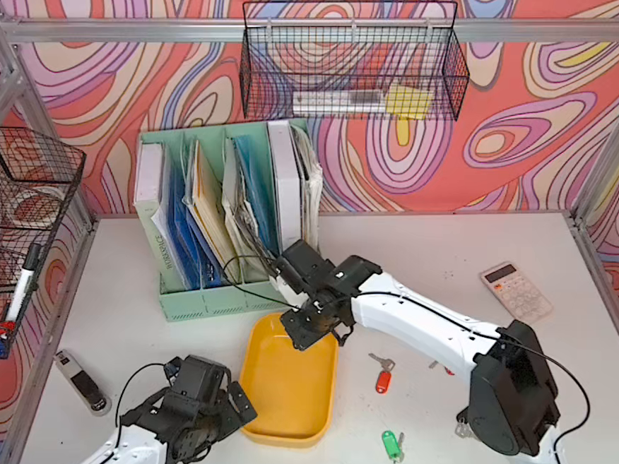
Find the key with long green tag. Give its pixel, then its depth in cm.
(393, 444), 88.9 cm
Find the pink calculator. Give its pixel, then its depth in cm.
(509, 280), 108.8 cm
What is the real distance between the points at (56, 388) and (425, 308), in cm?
71.8
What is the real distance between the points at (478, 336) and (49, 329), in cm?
90.3
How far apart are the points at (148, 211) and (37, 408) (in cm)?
41.6
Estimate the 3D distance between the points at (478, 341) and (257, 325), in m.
0.49
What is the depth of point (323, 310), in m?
0.69
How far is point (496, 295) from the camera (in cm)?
107.0
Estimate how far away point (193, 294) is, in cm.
99.8
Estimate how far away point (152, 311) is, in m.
1.02
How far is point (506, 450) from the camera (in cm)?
56.9
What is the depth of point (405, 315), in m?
0.62
